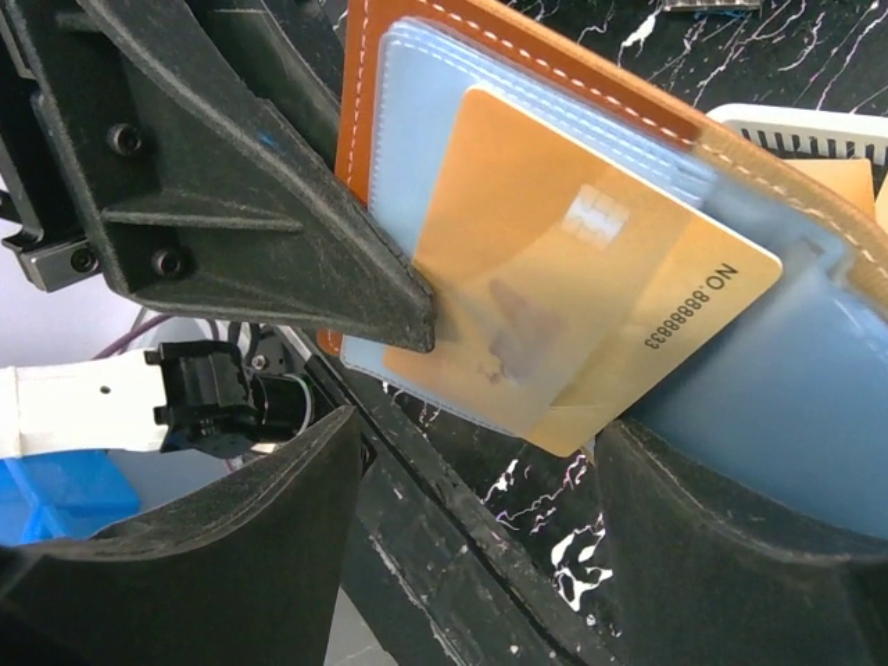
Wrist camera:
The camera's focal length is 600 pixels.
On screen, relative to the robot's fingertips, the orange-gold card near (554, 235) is higher.
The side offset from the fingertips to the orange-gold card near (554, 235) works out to 0.013 metres to the right.
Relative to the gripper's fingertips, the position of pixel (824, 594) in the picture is lower.
